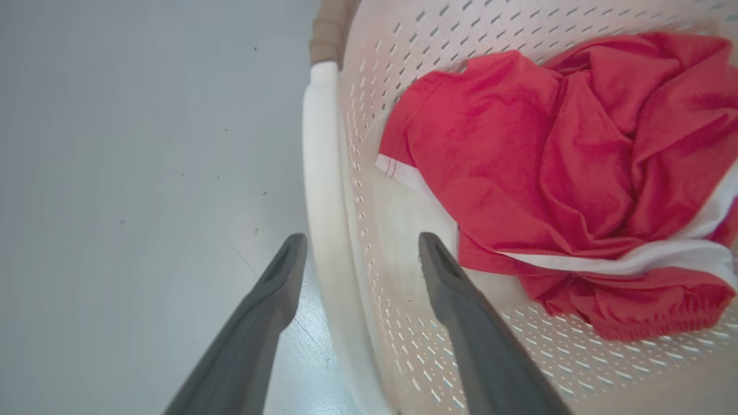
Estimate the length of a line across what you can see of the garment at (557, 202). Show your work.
True size ≈ 18.9 cm
Opposite edges: (557, 56), (557, 313)
Apparent size = 313 - 56 = 257 px
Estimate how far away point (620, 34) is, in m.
0.177
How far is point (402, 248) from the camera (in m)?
0.223
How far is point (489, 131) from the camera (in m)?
0.204
